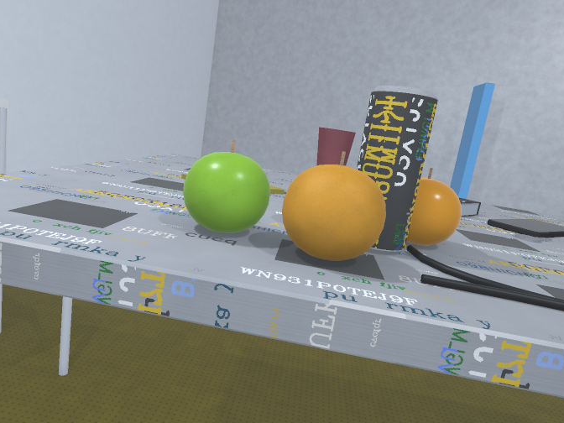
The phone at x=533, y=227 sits 58.8 cm from the camera.
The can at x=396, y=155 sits 32.7 cm from the camera.
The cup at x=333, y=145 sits 83.3 cm from the camera.
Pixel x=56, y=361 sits 138.7 cm from the camera.
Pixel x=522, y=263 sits 39.3 cm from the camera.
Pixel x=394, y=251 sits 34.5 cm from the camera.
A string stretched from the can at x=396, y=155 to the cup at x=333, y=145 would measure 51.3 cm.
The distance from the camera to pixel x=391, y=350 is 23.0 cm.
